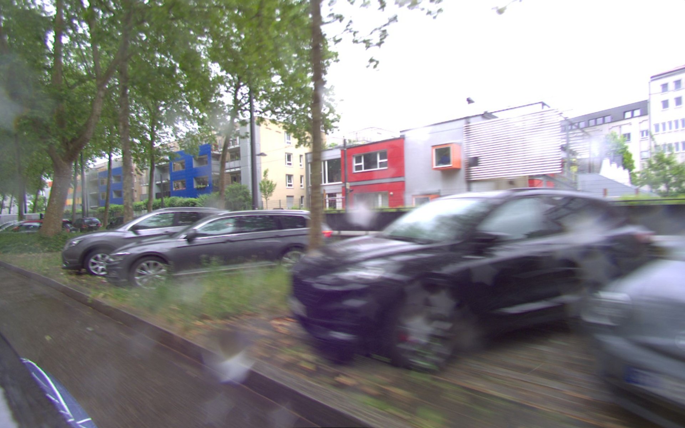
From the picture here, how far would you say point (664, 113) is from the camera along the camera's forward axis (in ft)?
201

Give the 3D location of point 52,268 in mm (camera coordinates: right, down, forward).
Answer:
(-7109, 1360, 8907)

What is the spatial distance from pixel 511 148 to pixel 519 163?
3.57 ft

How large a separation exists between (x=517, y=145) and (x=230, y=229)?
21892mm

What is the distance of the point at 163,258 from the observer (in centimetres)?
678

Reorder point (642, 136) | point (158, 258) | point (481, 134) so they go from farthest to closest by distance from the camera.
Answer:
point (642, 136)
point (481, 134)
point (158, 258)

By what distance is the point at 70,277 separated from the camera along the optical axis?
24.0 feet

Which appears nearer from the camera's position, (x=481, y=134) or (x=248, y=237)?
(x=248, y=237)

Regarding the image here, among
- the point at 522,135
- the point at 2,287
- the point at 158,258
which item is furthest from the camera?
the point at 522,135

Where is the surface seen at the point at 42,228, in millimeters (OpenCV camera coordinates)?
(-13503, 702, 16336)

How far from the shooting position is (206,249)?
5.67 meters

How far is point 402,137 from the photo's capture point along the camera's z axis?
29541 millimetres

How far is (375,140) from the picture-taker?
61.9m

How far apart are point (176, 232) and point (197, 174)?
4354 centimetres

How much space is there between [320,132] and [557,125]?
21.2 metres

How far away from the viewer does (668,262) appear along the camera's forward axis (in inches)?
99.0

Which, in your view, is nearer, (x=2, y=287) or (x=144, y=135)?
(x=2, y=287)

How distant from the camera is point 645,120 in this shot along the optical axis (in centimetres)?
6396

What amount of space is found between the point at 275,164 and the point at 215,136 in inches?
506

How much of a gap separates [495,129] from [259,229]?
21.8 metres

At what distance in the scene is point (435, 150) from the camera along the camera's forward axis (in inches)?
1047

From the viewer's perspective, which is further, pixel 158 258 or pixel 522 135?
pixel 522 135

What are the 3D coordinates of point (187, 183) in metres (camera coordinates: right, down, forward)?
(-21.22, -4.10, 50.31)
